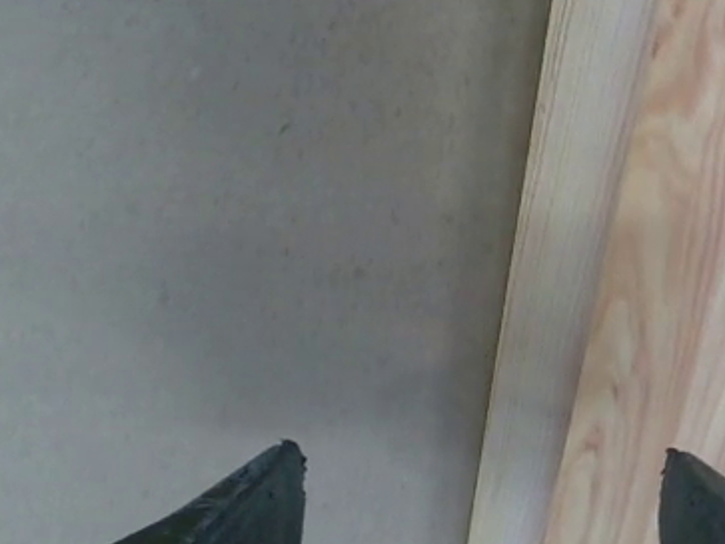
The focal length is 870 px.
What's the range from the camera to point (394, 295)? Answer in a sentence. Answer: Point (394, 295) lies at roughly 16.7 cm from the camera.
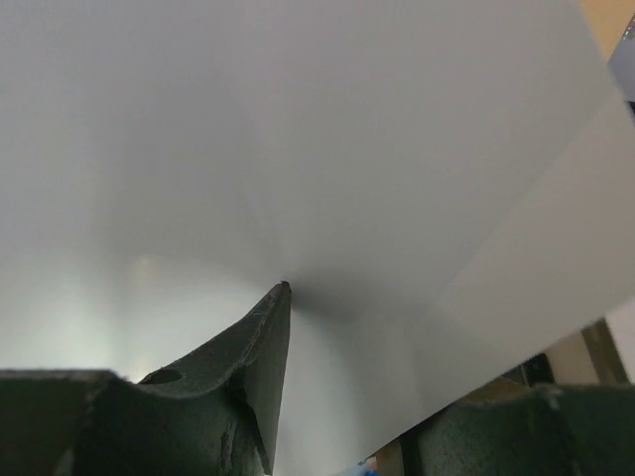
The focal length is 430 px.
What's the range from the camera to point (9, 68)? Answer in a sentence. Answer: Point (9, 68) lies at roughly 12.9 cm from the camera.
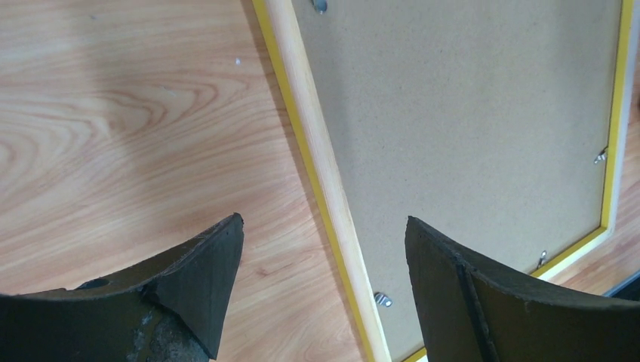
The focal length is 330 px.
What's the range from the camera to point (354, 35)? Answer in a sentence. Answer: Point (354, 35) lies at roughly 20.3 cm from the camera.
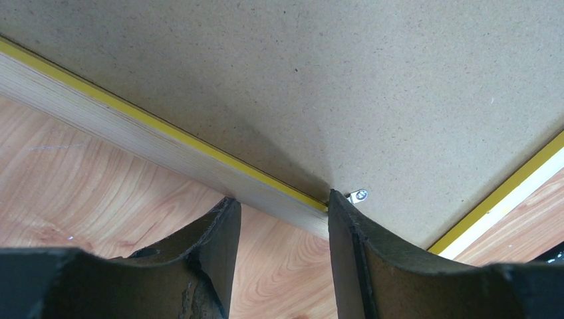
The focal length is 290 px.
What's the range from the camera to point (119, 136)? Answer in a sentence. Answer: Point (119, 136) lies at roughly 12.3 cm from the camera.
